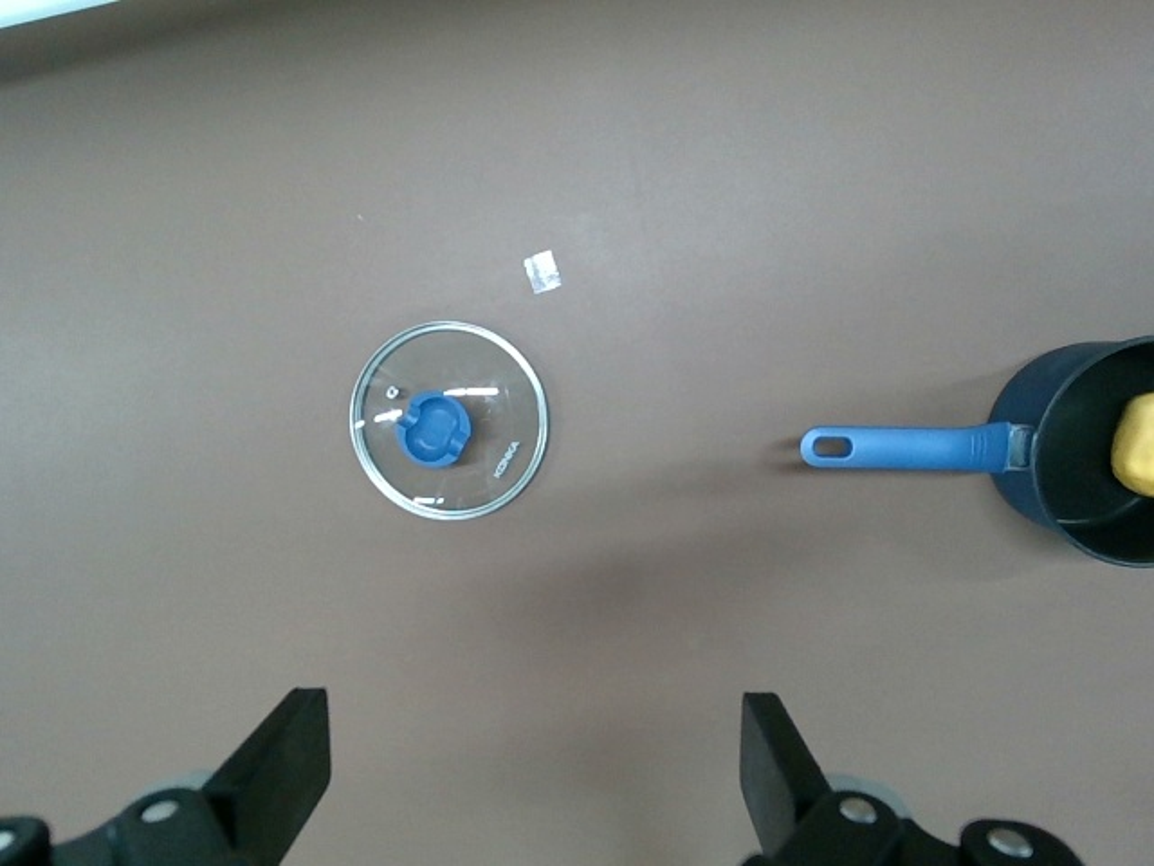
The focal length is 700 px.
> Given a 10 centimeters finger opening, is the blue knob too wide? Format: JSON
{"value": false}
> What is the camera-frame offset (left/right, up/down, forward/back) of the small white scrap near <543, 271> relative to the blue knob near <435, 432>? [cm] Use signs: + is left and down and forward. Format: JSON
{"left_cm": -8.5, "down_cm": -13.4, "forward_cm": 2.4}
